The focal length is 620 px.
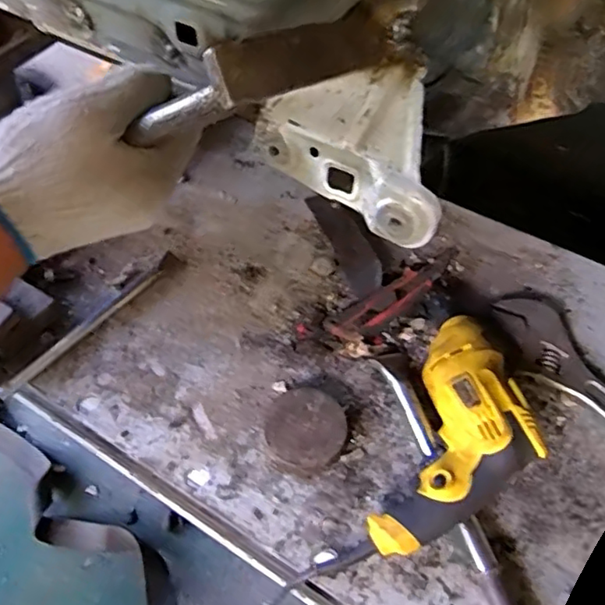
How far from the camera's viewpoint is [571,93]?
326 mm

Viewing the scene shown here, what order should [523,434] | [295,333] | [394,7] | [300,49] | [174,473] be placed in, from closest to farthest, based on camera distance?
[300,49]
[394,7]
[523,434]
[174,473]
[295,333]

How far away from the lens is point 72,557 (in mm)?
1055

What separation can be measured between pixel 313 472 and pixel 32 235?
366mm

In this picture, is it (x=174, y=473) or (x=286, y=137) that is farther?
(x=174, y=473)

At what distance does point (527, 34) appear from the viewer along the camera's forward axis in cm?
32.1

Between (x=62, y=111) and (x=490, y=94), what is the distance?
23.4 centimetres

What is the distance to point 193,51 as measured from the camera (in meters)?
0.36

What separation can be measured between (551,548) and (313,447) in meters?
0.23

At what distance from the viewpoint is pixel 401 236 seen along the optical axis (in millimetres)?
287

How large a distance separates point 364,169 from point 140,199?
0.13 metres

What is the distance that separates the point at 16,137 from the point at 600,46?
298 mm

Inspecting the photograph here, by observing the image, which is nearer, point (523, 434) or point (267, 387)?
point (523, 434)

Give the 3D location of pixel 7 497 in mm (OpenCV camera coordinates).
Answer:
(-535, 354, 1114)

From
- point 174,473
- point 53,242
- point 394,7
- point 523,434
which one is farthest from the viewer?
point 174,473

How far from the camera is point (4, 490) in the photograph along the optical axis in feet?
3.69

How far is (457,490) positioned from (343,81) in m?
0.36

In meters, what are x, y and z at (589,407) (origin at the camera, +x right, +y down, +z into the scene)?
(0.294, 0.107, 0.631)

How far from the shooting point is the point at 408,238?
286mm

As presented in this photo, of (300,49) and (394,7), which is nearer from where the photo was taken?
(300,49)

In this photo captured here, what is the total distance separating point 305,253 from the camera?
0.77m

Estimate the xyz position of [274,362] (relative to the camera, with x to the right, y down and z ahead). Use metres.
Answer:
(-0.030, 0.065, 0.673)

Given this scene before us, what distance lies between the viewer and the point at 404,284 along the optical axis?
27.85 inches
